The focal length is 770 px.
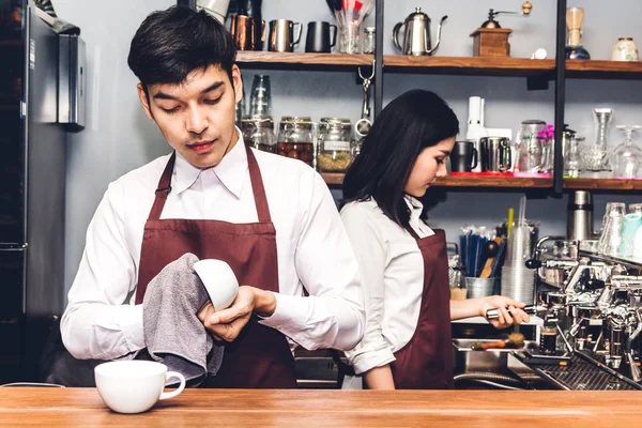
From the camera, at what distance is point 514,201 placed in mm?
3473

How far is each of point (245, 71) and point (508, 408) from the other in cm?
244

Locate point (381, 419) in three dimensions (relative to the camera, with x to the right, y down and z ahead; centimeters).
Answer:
(9, 31, 117)

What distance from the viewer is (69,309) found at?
1621 millimetres

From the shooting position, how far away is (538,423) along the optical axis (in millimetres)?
1172

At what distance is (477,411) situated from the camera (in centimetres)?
122

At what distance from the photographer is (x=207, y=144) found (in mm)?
1599

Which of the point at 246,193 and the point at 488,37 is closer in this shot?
the point at 246,193

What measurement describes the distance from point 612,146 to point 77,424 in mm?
2968

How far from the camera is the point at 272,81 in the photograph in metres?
3.43

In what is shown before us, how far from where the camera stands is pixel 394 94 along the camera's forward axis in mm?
3443

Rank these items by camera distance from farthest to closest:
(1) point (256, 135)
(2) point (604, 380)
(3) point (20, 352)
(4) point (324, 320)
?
1. (1) point (256, 135)
2. (3) point (20, 352)
3. (2) point (604, 380)
4. (4) point (324, 320)

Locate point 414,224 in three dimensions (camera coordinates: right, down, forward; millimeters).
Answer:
(273, 30, 2229)

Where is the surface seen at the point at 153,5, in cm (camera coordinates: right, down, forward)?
(-74, -92, 337)

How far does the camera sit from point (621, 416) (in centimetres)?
122

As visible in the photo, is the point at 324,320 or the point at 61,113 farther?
the point at 61,113

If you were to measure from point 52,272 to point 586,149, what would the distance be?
224cm

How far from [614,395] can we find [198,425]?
2.42ft

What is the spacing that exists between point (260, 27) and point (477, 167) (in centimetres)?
107

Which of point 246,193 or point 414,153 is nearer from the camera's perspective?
point 246,193

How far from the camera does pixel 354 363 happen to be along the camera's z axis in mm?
2014

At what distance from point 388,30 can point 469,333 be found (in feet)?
4.58

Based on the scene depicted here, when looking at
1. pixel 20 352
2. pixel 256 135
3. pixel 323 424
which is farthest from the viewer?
pixel 256 135
